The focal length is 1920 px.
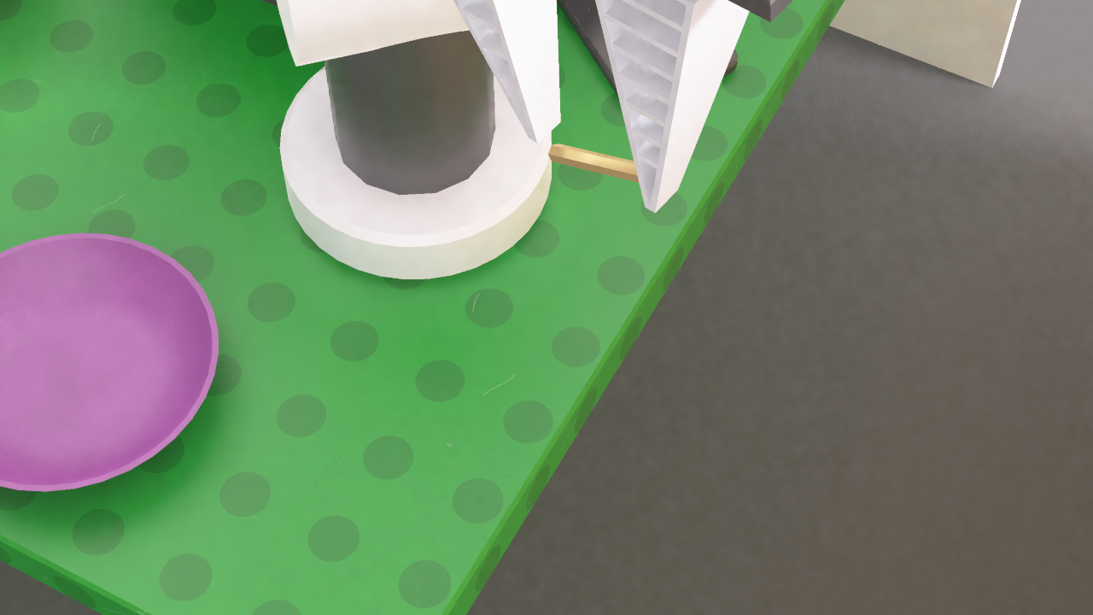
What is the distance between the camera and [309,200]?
93.4 cm

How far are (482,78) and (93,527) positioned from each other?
27.2 centimetres

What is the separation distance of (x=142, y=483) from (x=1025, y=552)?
893 millimetres

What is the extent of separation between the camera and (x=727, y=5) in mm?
429

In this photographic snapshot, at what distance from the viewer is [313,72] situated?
102.5 cm

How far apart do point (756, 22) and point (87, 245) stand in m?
0.376

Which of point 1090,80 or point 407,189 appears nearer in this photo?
point 407,189

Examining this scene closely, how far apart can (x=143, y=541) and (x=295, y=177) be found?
0.637 ft

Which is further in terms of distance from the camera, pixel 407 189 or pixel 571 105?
pixel 571 105

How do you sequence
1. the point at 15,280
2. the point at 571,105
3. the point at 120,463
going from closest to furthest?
the point at 120,463 < the point at 15,280 < the point at 571,105

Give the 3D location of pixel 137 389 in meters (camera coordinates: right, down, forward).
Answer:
(-0.193, 0.039, 0.908)

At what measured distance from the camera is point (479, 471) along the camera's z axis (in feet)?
2.910

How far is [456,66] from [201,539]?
0.243m

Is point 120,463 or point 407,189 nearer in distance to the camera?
point 120,463

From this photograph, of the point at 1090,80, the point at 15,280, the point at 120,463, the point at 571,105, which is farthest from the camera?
the point at 1090,80

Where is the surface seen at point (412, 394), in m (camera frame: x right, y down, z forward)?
(-0.064, 0.041, 0.911)

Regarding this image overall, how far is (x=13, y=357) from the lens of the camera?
3.012ft

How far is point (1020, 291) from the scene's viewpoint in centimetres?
170.3

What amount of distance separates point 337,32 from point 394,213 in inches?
5.42

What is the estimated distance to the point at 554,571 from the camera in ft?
5.082

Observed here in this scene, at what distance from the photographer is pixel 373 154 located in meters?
0.915

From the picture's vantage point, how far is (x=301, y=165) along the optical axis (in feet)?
3.098

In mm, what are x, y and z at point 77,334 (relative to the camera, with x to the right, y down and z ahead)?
(-226, 13, 925)
